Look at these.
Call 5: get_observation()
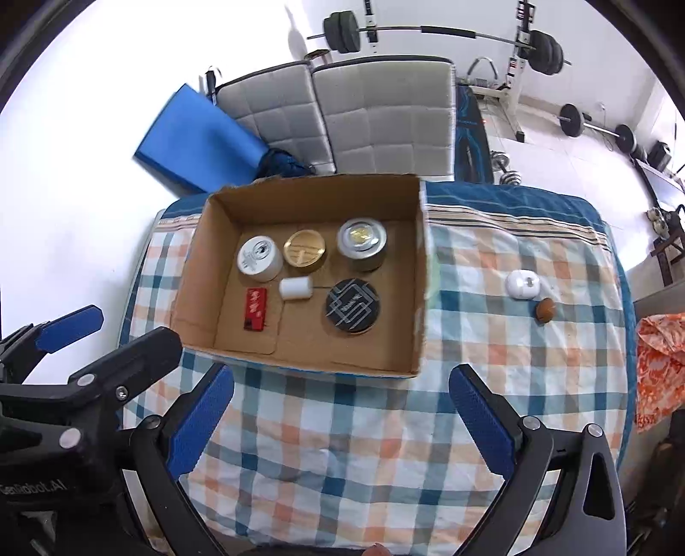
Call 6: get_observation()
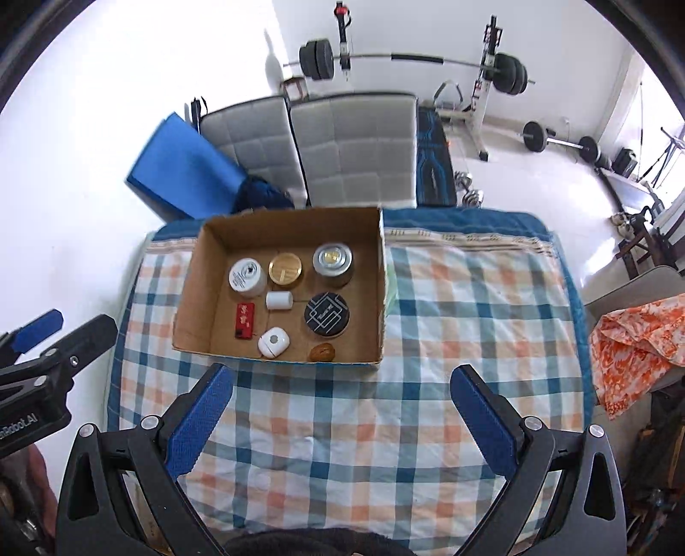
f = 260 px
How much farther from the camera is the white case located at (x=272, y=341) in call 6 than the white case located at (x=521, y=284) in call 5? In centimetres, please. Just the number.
11.7
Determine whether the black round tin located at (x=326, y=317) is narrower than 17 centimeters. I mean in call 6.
Yes.
